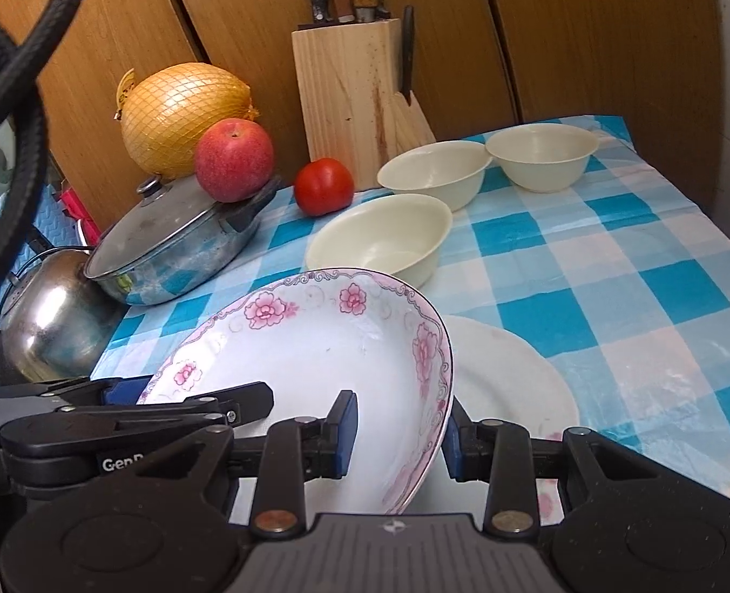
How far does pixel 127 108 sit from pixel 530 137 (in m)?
0.478

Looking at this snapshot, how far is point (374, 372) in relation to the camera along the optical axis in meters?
0.173

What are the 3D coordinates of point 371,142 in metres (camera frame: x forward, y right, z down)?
(0.453, 0.006, -0.182)

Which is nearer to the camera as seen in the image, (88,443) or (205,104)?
(88,443)

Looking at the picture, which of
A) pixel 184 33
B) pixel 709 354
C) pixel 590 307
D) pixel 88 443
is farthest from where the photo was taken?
pixel 184 33

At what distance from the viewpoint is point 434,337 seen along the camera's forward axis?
146mm

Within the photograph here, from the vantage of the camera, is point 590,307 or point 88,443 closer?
point 88,443

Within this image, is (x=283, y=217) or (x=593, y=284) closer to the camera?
(x=593, y=284)

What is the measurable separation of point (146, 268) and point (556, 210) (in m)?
0.417

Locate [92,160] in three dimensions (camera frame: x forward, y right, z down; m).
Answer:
(0.578, -0.498, -0.248)

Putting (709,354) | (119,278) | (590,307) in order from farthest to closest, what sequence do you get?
1. (119,278)
2. (590,307)
3. (709,354)

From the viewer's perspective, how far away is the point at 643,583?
0.033m

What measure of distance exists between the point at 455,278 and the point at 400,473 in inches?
8.15

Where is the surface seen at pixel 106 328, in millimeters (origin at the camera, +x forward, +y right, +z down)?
(471, -358, 40)

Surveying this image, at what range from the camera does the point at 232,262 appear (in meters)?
0.470

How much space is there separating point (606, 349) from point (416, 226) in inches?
7.34

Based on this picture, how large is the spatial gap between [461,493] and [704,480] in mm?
128

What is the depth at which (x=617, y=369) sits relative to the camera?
0.658 ft

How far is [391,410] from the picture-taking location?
15.5 cm

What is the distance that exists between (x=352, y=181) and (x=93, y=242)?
684 mm

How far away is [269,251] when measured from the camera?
45.7 cm

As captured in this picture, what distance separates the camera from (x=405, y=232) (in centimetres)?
34.6

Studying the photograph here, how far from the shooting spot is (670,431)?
0.158 meters
